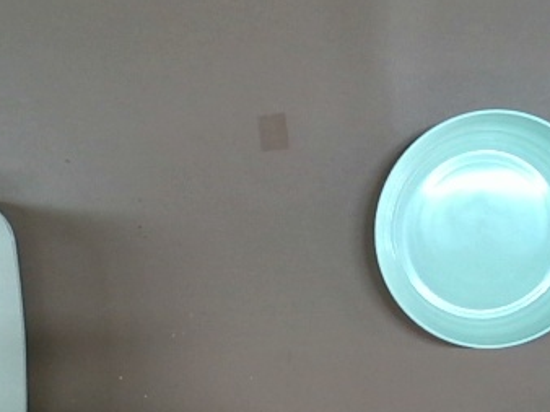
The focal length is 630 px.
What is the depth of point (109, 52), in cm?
52.5
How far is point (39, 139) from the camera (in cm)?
53.1
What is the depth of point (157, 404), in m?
0.56
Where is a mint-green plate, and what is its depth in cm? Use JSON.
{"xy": [490, 228], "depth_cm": 54.2}
